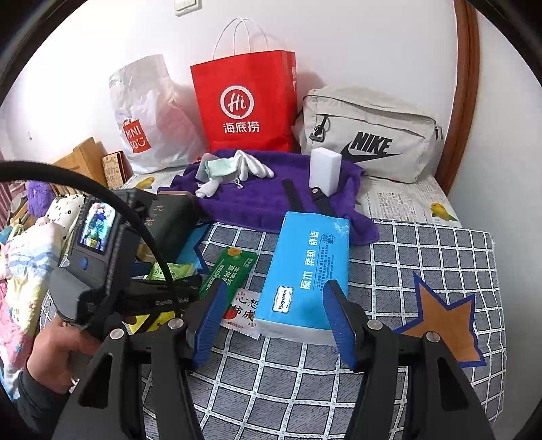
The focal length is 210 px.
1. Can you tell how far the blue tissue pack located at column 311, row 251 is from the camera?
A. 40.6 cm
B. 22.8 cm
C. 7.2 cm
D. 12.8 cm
B. 22.8 cm
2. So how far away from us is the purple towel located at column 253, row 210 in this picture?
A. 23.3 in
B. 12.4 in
B. 12.4 in
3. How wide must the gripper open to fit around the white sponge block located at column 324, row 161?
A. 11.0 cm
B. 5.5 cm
B. 5.5 cm
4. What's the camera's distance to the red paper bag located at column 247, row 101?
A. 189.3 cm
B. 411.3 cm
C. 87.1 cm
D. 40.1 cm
D. 40.1 cm
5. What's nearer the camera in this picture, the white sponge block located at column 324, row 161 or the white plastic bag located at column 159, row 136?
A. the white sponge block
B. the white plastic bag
A. the white sponge block
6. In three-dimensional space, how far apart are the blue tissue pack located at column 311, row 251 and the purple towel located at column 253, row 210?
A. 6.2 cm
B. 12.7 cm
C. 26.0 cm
B. 12.7 cm
